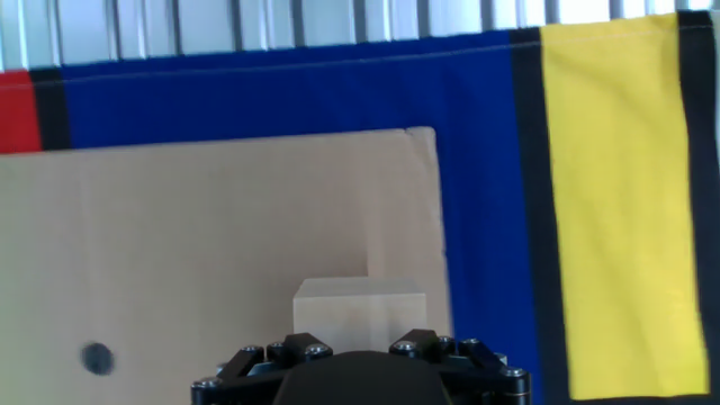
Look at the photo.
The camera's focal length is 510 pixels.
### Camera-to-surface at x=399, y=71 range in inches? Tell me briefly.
Approximately 12.6 inches.

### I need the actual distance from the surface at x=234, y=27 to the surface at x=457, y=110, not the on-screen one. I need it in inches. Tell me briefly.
roughly 5.9 inches

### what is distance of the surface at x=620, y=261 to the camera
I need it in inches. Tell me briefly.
Roughly 12.5 inches.

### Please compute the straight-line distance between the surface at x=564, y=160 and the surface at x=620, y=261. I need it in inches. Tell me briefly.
It's about 2.8 inches.

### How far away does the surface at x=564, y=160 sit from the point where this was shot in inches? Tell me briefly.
About 12.5 inches from the camera.

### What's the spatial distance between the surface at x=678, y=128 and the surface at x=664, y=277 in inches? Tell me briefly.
Around 3.6 inches.

